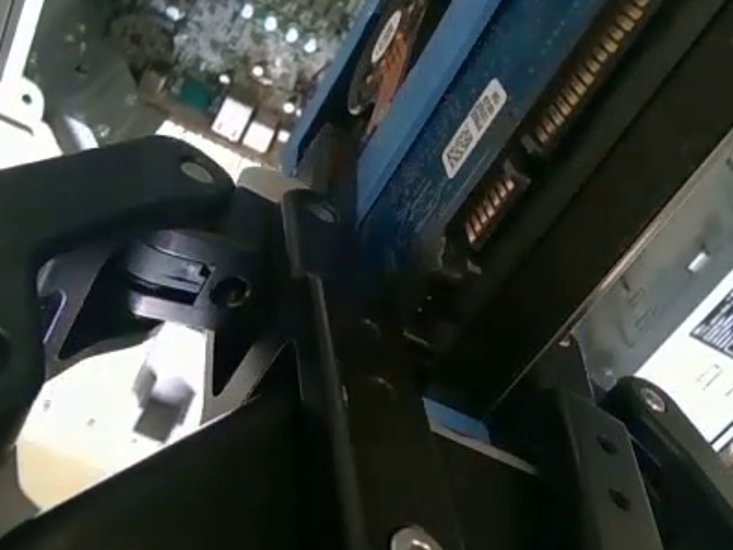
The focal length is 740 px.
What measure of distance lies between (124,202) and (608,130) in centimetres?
6.2

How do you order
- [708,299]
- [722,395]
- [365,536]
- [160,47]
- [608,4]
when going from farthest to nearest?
[160,47]
[722,395]
[708,299]
[608,4]
[365,536]

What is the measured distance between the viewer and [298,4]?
42.7 centimetres

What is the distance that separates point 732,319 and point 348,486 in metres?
0.340

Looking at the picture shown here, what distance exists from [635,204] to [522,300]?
0.021 metres

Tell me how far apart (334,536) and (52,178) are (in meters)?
0.056

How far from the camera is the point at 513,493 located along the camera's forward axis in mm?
94

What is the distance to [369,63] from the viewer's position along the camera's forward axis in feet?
0.557

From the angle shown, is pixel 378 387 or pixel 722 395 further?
pixel 722 395

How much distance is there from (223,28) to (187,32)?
22 mm

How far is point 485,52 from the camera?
114 mm

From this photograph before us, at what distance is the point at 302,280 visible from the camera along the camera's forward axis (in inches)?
3.94

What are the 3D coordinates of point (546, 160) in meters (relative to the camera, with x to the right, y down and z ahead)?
(0.024, -0.015, 0.097)

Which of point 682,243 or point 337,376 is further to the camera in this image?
point 682,243

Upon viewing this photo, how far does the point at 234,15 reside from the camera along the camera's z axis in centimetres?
43.4

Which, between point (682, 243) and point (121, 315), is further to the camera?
point (682, 243)

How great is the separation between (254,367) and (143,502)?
0.036 metres

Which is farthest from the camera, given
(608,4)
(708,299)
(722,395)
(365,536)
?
(722,395)

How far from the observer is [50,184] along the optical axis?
0.091 metres

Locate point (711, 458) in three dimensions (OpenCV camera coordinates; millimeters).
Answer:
(53, 28, 113)

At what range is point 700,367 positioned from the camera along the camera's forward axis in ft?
1.227

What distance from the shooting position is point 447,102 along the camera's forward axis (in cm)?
12.1

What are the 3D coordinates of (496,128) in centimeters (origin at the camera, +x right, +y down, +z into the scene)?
(1.9, -2.1, 10.3)
